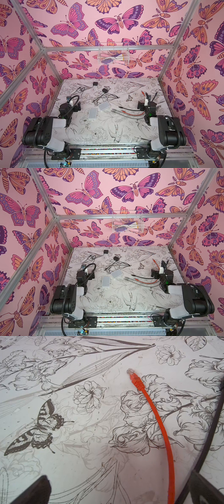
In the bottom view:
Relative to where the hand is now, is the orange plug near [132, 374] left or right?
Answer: Right
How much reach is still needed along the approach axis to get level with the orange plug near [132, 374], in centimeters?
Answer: Approximately 18 cm
